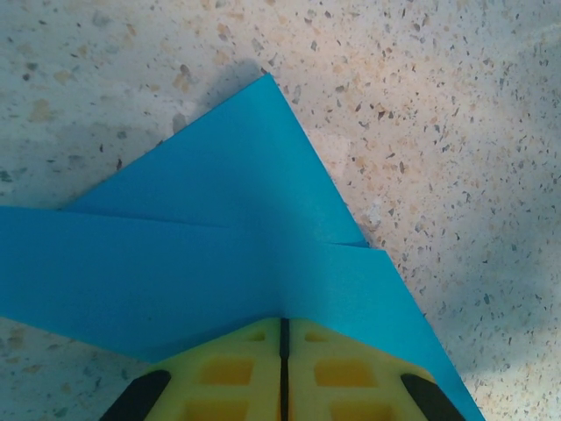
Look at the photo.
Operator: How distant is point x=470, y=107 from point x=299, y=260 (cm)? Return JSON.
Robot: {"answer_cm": 9}
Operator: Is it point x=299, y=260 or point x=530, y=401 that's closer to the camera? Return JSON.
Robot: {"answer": "point x=299, y=260"}
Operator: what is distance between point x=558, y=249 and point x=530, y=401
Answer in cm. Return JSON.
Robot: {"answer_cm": 7}
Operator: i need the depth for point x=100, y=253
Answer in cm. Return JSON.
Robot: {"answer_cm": 7}
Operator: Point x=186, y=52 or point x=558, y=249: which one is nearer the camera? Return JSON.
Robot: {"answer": "point x=186, y=52"}
